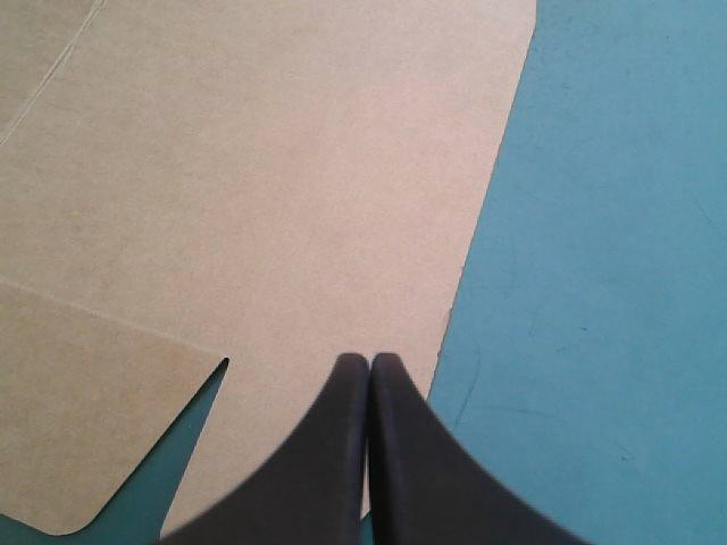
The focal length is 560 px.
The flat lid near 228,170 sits 12.9 in from the camera.
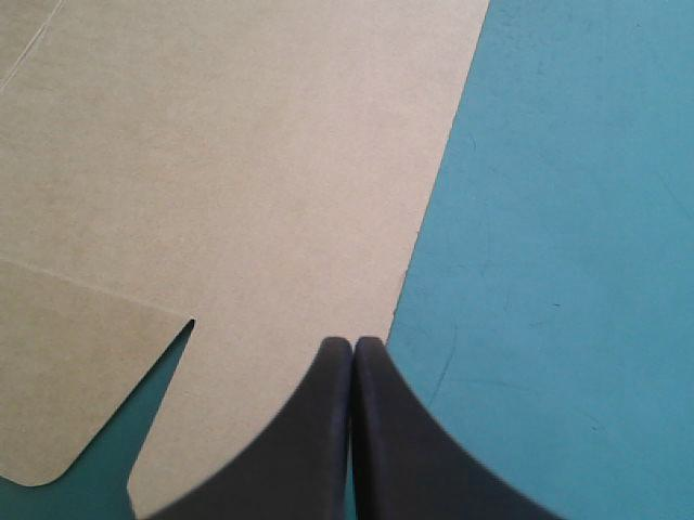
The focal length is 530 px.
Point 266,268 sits 11.7 in from the camera.
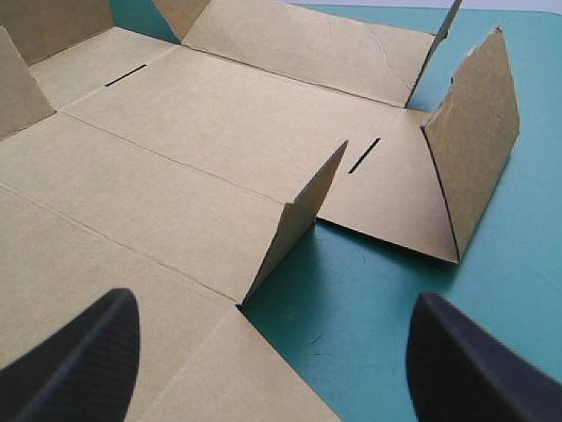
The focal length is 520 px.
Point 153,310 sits 12.6 in from the camera.
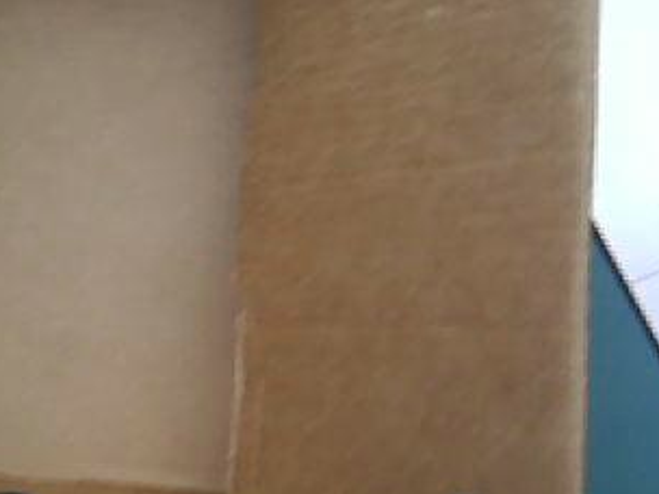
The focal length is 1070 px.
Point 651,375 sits 12.4 in from the camera.
